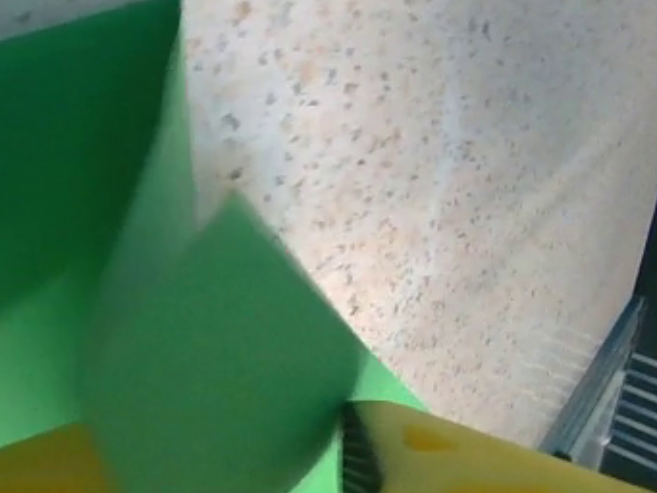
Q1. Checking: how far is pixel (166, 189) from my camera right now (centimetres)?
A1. 11.9 centimetres

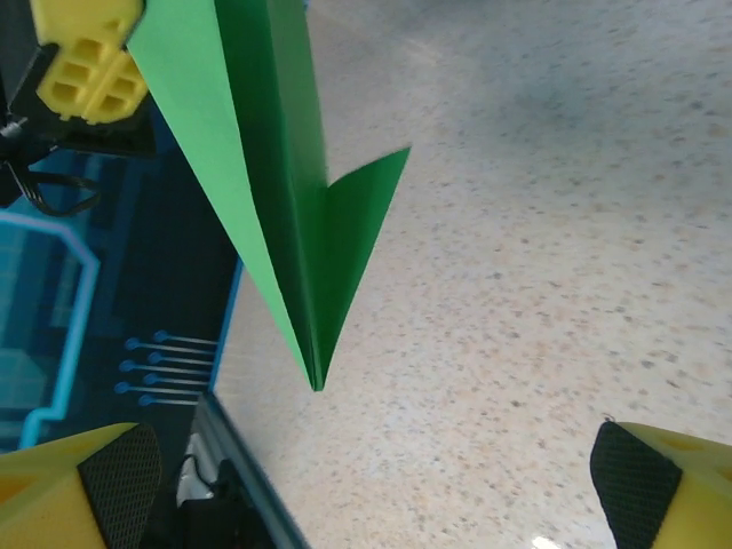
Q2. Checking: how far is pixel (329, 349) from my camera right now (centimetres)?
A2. 15.1 centimetres

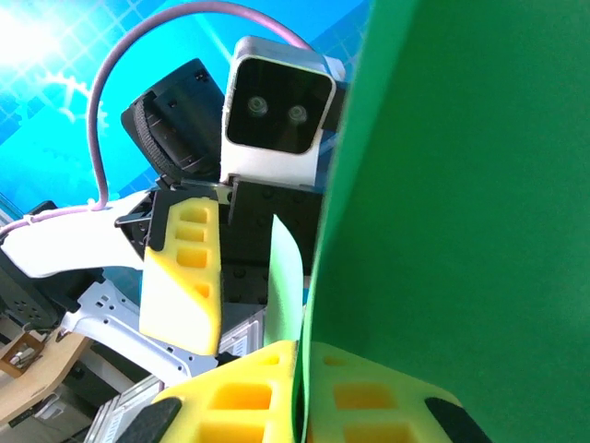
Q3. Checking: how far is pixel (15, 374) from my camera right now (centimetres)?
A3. 166.1 centimetres

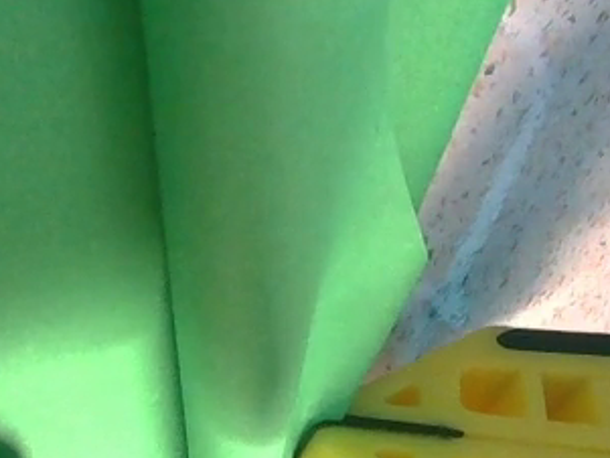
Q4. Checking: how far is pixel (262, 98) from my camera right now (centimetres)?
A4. 7.6 centimetres

